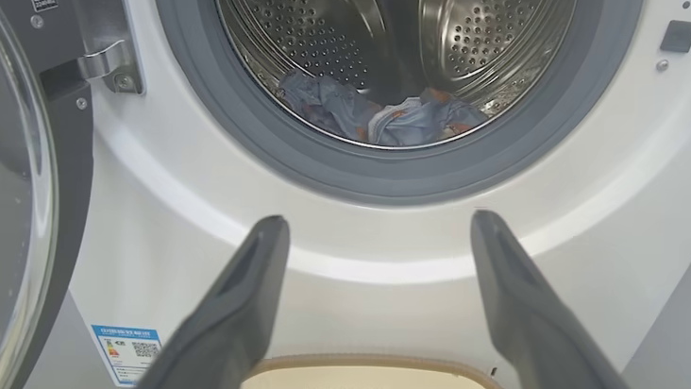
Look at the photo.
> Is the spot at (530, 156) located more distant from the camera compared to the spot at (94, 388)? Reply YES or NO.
NO
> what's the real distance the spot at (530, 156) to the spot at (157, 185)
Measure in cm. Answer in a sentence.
Measured in 3D, the distance from the spot at (530, 156) to the spot at (157, 185) is 29.0 centimetres.
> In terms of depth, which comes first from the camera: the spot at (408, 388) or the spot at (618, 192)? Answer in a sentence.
Of the two, the spot at (408, 388) and the spot at (618, 192), the one nearest the camera is the spot at (618, 192).
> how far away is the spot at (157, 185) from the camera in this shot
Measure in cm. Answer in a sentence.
In camera coordinates, the spot at (157, 185) has a depth of 36.8 centimetres.
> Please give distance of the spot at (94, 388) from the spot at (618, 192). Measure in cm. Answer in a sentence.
The actual distance between the spot at (94, 388) and the spot at (618, 192) is close to 57.9 centimetres.
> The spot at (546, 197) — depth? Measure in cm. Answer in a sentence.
The distance from the camera to the spot at (546, 197) is 37.0 centimetres.
